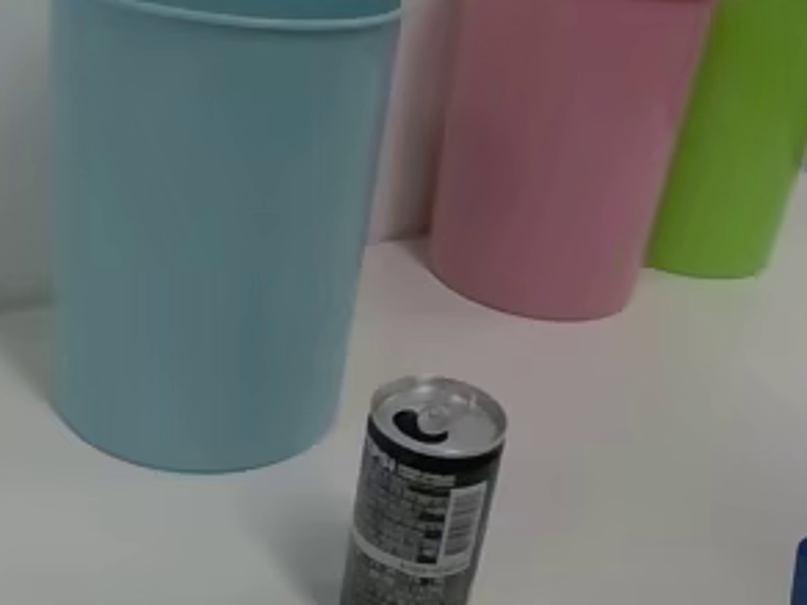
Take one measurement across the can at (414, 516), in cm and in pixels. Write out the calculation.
Physical span ≈ 4.9 cm
Edges: (356, 505), (483, 531)
Apparent span = √((483 − 356)² + (531 − 505)²) = 130 px
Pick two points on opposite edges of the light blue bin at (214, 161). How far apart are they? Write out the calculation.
Physical span ≈ 14.5 cm
Edges: (53, 207), (368, 207)
Apparent span = 368 − 53 = 315 px
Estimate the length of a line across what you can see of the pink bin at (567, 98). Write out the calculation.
Physical span ≈ 14.5 cm
Edges: (451, 96), (666, 158)
Apparent span = √((666 − 451)² + (158 − 96)²) = 224 px
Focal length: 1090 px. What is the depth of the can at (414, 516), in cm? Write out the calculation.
Distance from the camera = focal length × physical span / apparent span = 1090 × 4.9 / 130 = 41.1 cm
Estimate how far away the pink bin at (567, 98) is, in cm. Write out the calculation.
Distance from the camera = focal length × physical span / apparent span = 1090 × 14.5 / 224 = 70.6 cm
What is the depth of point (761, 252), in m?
0.830
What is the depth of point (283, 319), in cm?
50.4
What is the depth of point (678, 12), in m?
0.639
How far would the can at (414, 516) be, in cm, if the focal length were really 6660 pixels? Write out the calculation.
Distance from the camera = focal length × physical span / apparent span = 6660 × 4.9 / 130 = 251.0 cm
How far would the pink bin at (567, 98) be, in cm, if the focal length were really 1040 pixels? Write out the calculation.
Distance from the camera = focal length × physical span / apparent span = 1040 × 14.5 / 224 = 67.3 cm
